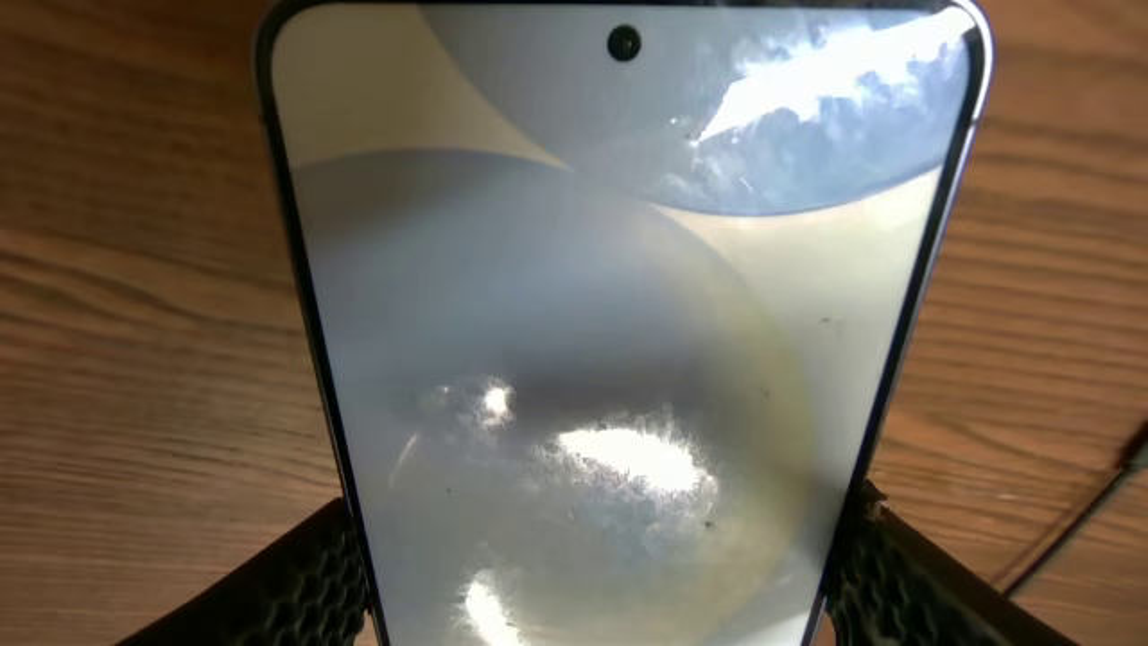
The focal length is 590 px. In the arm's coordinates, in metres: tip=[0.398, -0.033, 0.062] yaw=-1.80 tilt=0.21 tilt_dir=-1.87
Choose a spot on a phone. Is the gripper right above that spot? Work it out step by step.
Phone: pixel (616, 194)
Going straight down, the gripper lands at: (569, 530)
Error right in the image ≈ 0.004 m
Error up in the image ≈ 0.057 m
Image right, in the arm's axes = (cos(yaw), sin(yaw)) = (cos(-1.80), sin(-1.80)) = (-0.227, -0.974)
Image up, in the arm's axes = (-sin(yaw), cos(yaw)) = (0.974, -0.227)
Move = error right * image right + error up * image up = 0.004 * (-0.227, -0.974) + 0.057 * (0.974, -0.227) = (0.055, -0.017) m
New position = tip + move = (0.398, -0.033) + (0.055, -0.017) = (0.453, -0.050) m
Length of the move = sqrt(0.055^2 + (-0.017)^2) = 0.058 m
Lined up (within 0.02 m)? 0.058 >= 0.02, so no
